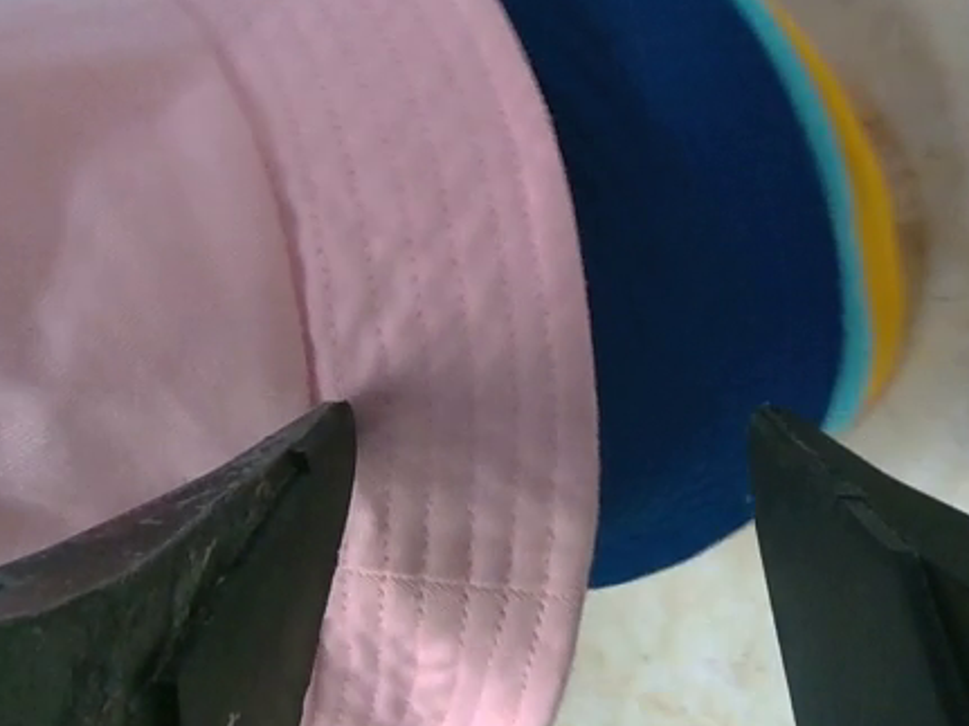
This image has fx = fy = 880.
(1) To wedge a folded napkin into the gap between the navy blue hat at (738, 228) and the pink hat at (228, 183), which side of the pink hat at (228, 183) should it go against, from the camera's view: left or right?
(A) left (B) right
Solution: B
(2) Listing them left to right as the camera sees them, which should I name first, the navy blue hat at (738, 228) or the pink hat at (228, 183)?
(A) the navy blue hat (B) the pink hat
Solution: B
